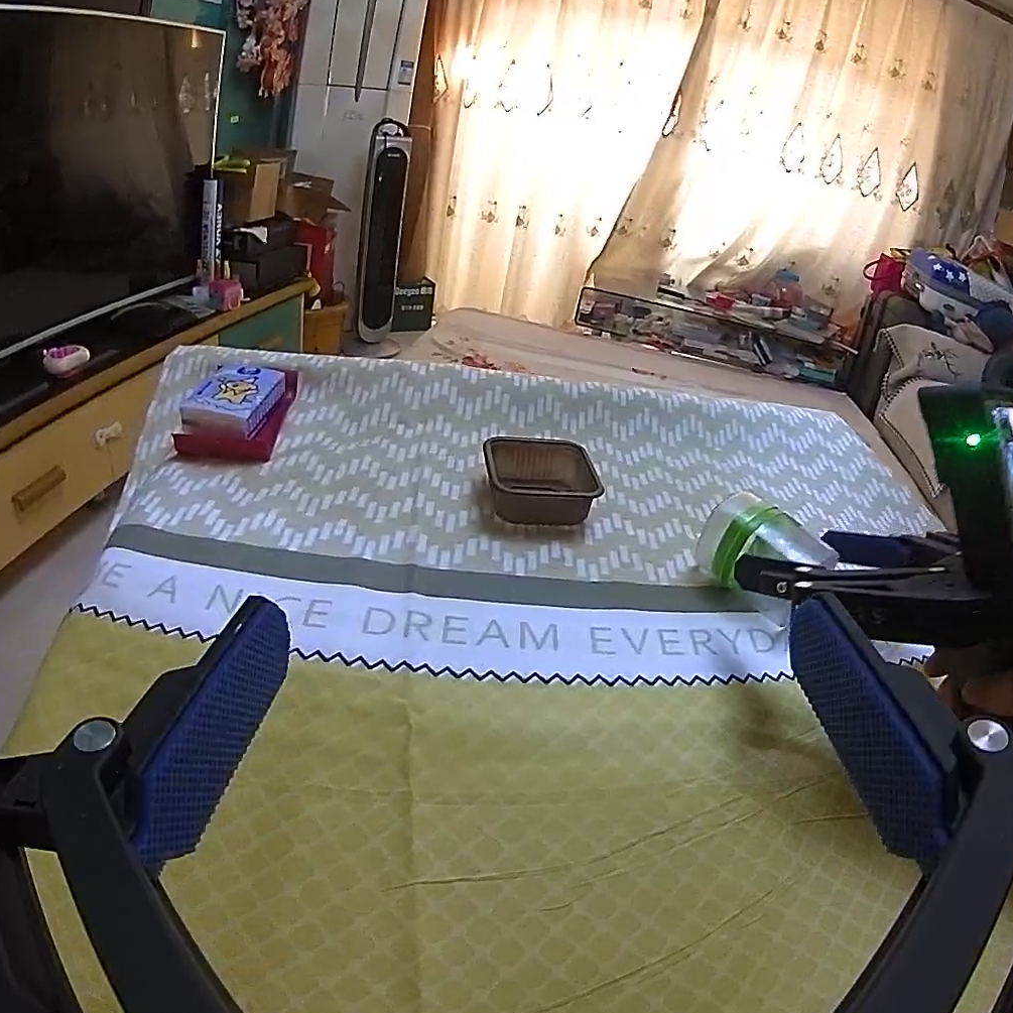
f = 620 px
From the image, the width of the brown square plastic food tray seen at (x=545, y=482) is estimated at 7.1 cm.
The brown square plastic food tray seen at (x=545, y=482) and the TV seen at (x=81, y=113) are 163.5 cm apart.
